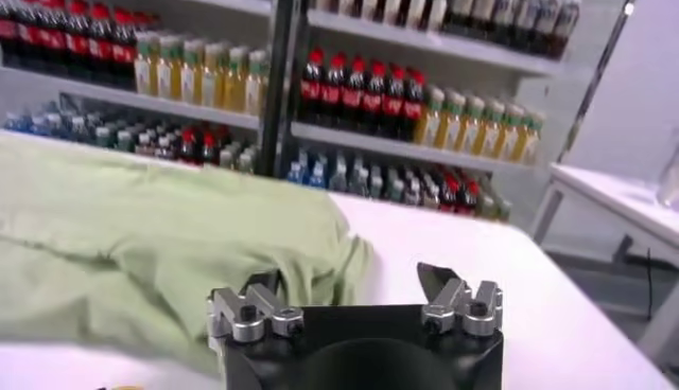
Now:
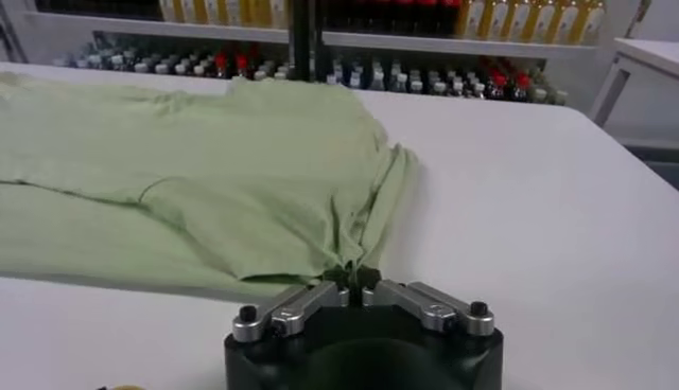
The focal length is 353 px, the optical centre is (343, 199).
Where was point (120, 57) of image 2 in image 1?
[82, 119]
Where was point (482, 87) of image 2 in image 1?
[437, 190]
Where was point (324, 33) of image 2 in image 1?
[293, 125]
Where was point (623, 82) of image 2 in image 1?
[558, 200]
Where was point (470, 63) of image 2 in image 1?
[427, 165]
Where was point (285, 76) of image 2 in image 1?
[251, 161]
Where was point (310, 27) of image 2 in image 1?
[281, 114]
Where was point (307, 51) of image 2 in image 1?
[275, 135]
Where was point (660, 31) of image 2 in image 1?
[583, 159]
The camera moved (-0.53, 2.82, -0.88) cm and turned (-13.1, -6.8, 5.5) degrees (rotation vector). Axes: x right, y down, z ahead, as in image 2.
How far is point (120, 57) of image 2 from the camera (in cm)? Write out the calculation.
Match in image 1: (82, 119)
Lens distortion: small
With the camera's turn undone = (82, 119) rotated by (13.1, 6.8, -5.5) degrees = (117, 63)
Parallax in y = 63 − 57 = 6 px, too small to triangulate
Estimated depth ≈ 124.8 cm
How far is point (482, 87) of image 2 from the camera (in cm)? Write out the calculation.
Match in image 1: (437, 190)
Lens distortion: small
With the camera's turn undone = (437, 190) rotated by (13.1, 6.8, -5.5) degrees = (483, 93)
Parallax in y = 93 − 87 = 6 px, too small to triangulate
Estimated depth ≈ 121.6 cm
